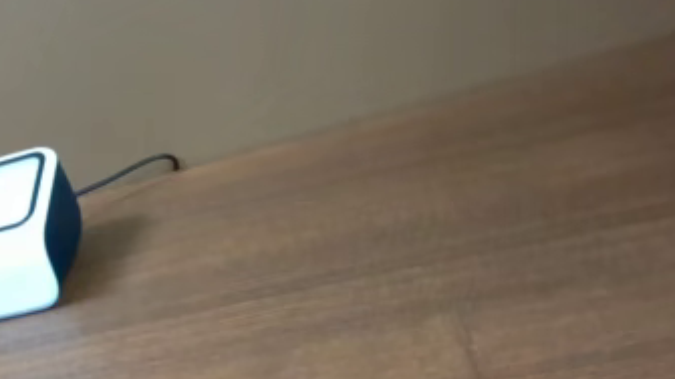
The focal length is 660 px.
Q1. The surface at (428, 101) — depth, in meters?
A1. 0.638

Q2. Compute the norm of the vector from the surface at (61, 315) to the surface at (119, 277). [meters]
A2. 0.053

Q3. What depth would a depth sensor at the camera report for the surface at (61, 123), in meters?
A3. 0.599

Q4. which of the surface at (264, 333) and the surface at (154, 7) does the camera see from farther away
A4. surface at (154, 7)

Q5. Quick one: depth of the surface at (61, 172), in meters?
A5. 0.510

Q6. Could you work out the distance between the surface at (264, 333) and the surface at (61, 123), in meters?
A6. 0.336

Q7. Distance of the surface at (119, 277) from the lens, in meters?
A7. 0.489

